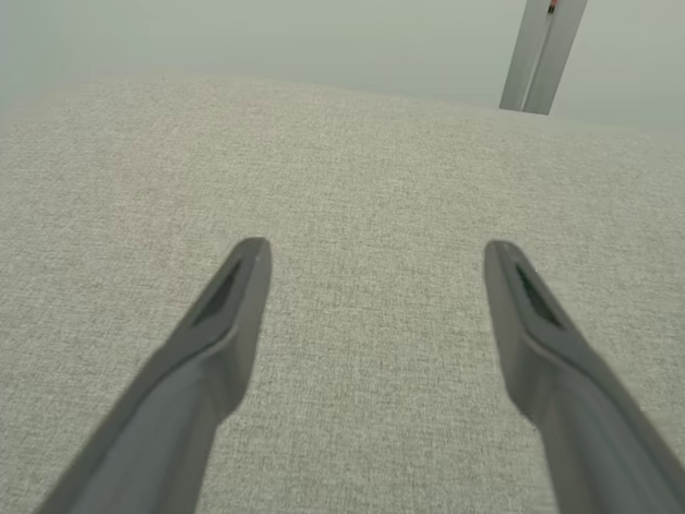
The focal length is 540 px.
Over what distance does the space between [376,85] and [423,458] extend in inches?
25.70

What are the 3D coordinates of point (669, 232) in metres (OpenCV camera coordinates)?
(0.196, -0.014, 0.309)

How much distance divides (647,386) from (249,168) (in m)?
0.244

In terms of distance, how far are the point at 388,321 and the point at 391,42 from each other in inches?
23.04

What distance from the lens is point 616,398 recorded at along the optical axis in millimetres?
70

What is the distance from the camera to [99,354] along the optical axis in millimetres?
220

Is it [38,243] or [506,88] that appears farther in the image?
[506,88]

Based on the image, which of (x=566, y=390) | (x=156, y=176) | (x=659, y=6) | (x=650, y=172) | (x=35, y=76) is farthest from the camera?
(x=35, y=76)

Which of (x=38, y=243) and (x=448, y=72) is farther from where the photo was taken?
(x=448, y=72)

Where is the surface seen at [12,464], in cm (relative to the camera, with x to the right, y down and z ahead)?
(-11.1, 7.0, 18.4)

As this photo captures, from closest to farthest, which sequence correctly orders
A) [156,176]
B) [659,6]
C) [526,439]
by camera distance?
[526,439] → [156,176] → [659,6]

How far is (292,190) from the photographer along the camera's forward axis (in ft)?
1.032

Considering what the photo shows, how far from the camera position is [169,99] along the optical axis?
0.417 meters

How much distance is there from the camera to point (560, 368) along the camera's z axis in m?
0.076

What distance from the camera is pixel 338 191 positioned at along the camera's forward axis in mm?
315

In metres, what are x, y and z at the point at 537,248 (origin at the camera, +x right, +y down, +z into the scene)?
(0.106, -0.005, 0.287)

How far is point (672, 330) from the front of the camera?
0.249 meters

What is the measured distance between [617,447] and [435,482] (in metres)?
0.140

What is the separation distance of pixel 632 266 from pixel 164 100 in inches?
13.79

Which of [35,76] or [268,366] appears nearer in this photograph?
[268,366]

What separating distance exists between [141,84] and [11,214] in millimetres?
201

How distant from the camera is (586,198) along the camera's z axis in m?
0.334

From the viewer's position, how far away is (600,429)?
6.7 centimetres
